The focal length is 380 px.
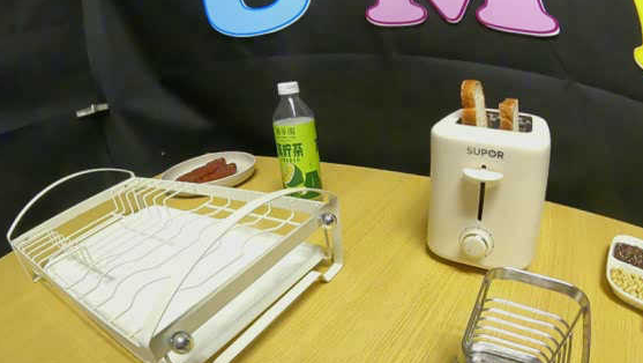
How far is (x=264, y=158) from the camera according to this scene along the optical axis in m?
0.848

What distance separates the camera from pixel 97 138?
1.016 meters

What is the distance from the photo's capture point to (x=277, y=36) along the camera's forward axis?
75.6cm

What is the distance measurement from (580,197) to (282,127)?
0.550 metres

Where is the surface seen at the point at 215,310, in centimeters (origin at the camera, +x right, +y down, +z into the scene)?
(-7.5, 10.2, 24.3)

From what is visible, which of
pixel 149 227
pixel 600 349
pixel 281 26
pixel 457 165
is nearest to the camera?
pixel 600 349

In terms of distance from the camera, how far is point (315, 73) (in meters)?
0.757

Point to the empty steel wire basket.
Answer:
[516, 357]

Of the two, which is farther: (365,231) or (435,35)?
(435,35)

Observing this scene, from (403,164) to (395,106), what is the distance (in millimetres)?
133

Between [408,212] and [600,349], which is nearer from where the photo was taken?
[600,349]

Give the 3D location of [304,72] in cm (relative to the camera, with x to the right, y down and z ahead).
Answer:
(-3.0, -26.6, 76.7)

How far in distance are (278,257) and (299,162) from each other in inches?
9.84

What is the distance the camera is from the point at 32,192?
0.860 metres

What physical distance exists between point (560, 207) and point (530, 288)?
26.7 cm

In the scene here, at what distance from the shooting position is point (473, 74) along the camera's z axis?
620 mm

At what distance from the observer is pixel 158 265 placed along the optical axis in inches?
16.56

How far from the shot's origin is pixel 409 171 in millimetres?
748

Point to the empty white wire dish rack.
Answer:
(174,253)
